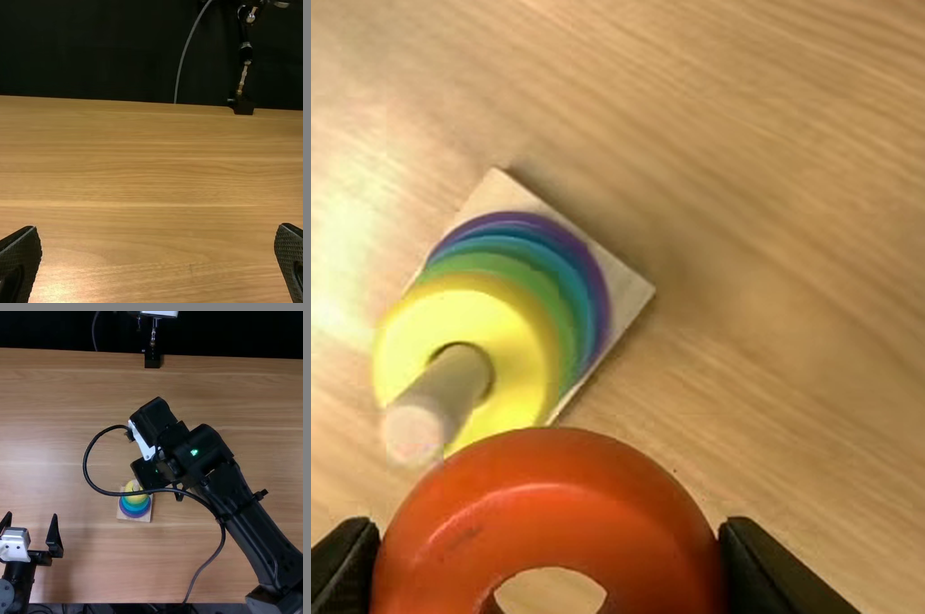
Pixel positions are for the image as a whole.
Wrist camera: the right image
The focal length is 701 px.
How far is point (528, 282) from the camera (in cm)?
18.5
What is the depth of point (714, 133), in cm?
29.4
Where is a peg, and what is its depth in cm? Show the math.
Location: (439, 406)
Opposite edges: (413, 380), (461, 428)
Apparent size = √((461 − 413)² + (428 − 380)²) = 68 px
Actual size ≈ 1.3 cm
Depth = focal length × actual size / apparent size = 701 × 1.3 / 68 = 13.4 cm
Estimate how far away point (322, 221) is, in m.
0.311
